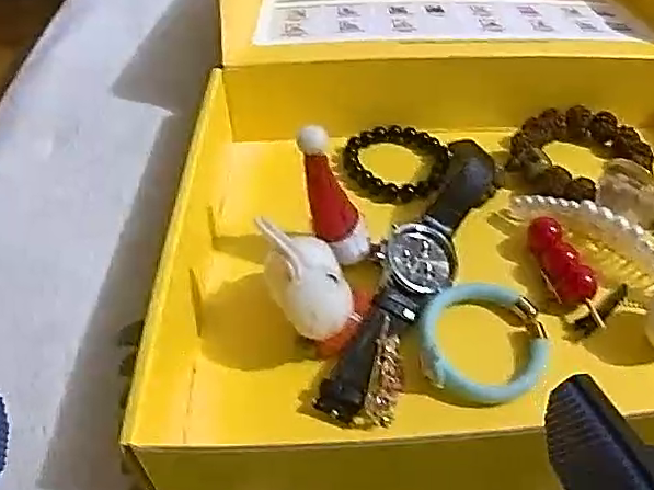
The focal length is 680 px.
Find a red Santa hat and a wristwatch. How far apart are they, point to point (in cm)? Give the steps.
Red Santa hat: pixel (335, 218), depth ≈ 32.9 cm
Wristwatch: pixel (421, 263), depth ≈ 32.2 cm
Gap in the image plane ≈ 4.7 cm
Depth gap = 32.9 - 32.2 = 0.7 cm
Straight-line distance = √(gap in the image plane² + depth gap²) = √(4.7² + 0.7²) = 4.8 cm
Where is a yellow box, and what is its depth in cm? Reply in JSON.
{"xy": [190, 401], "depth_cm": 29.4}
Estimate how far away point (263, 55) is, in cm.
42.2
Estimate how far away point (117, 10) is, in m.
0.596
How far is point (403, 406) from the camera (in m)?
0.276
